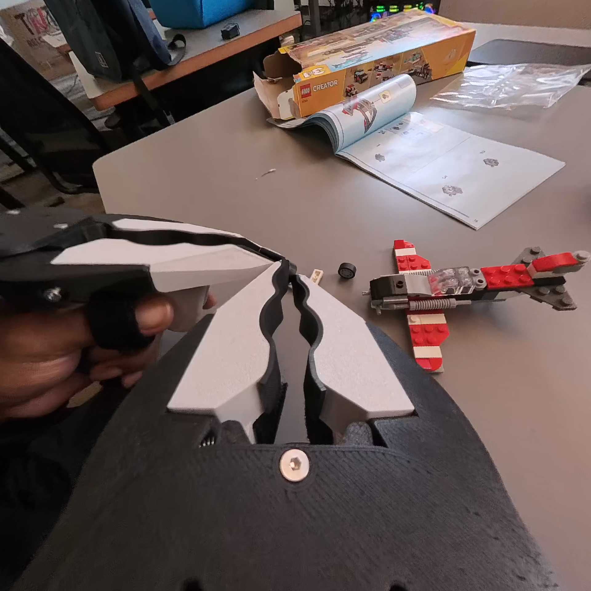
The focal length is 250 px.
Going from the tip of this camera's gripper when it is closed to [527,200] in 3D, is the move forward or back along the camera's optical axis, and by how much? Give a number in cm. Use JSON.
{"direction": "forward", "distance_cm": 7.2}

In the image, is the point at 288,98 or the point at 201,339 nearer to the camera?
the point at 201,339

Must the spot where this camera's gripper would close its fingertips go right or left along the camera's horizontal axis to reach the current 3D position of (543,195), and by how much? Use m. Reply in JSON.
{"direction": "right", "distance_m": 0.227}

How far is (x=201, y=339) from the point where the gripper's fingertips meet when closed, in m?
0.080

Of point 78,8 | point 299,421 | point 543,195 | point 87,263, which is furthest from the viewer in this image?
point 78,8

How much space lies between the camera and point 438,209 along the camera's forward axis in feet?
0.784

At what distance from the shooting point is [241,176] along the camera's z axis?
334 mm

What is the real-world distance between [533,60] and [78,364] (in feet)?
2.150

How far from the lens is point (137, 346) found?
13.9 cm

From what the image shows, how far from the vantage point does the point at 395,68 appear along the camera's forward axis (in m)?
0.365

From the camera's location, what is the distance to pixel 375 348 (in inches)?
3.31

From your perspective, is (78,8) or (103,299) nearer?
(103,299)

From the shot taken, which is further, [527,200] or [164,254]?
[527,200]

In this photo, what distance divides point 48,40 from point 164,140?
2.693m

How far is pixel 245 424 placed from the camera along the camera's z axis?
0.071 meters

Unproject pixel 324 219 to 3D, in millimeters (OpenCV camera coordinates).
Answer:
(31, -80, 261)

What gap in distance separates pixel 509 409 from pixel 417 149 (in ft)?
0.931

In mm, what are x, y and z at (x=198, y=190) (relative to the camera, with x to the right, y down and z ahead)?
(-131, -141, 335)

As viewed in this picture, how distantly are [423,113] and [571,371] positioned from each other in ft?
1.144

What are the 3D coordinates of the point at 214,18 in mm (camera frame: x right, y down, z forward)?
(-328, -1118, 999)

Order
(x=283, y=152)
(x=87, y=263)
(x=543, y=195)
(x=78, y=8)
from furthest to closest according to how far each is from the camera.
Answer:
(x=78, y=8) > (x=283, y=152) > (x=543, y=195) > (x=87, y=263)

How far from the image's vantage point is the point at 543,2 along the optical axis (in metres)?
1.657

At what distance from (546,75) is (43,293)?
559mm

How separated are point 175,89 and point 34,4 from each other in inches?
258.98

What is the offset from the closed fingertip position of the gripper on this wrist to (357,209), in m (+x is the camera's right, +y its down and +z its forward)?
(0.067, -0.075, 0.106)

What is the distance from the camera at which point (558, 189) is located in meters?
0.226

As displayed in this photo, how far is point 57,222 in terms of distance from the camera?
0.447ft
